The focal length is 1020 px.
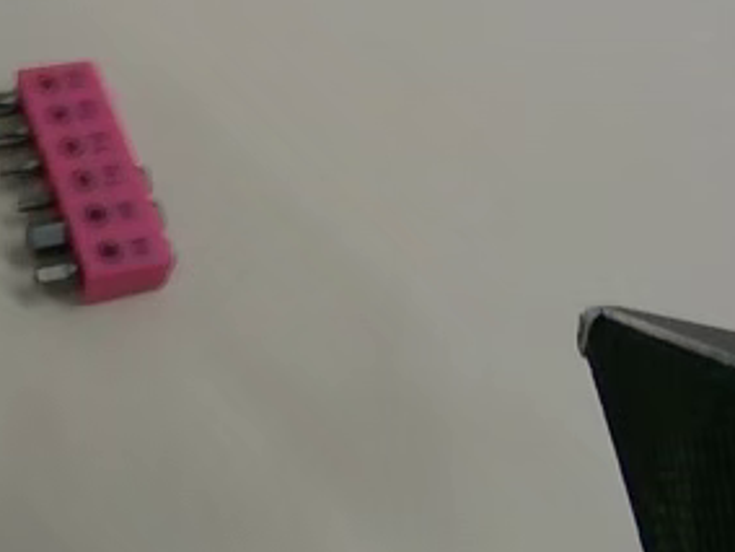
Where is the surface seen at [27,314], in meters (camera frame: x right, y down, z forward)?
(-0.058, 0.006, 0.165)

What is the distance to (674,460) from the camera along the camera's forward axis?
8.8 cm

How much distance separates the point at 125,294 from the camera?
0.173 metres

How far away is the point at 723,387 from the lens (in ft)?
0.264

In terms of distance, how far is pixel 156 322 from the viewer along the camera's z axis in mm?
173

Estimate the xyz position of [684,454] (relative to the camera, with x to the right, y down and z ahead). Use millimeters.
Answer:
(25, 14, 87)

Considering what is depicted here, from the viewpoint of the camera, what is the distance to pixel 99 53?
0.203 m

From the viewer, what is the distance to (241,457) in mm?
159

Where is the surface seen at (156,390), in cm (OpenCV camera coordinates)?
(-3.5, 1.9, 16.4)

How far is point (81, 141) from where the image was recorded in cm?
17.9

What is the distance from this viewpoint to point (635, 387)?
9.5 centimetres

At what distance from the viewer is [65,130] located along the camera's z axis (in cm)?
18.0
